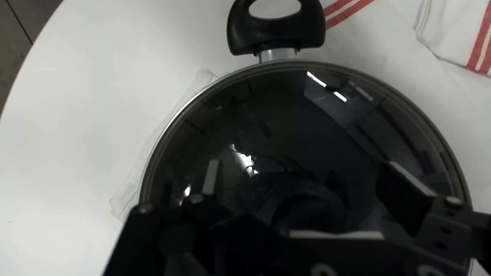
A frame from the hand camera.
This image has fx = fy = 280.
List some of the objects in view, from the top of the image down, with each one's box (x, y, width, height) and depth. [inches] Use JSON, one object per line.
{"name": "white red-striped towel", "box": [414, 0, 77, 76], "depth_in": 13.0}
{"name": "white red-striped towel", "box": [299, 0, 192, 198], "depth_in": 13.1}
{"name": "clear plastic sheet", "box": [109, 69, 110, 153], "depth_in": 12.9}

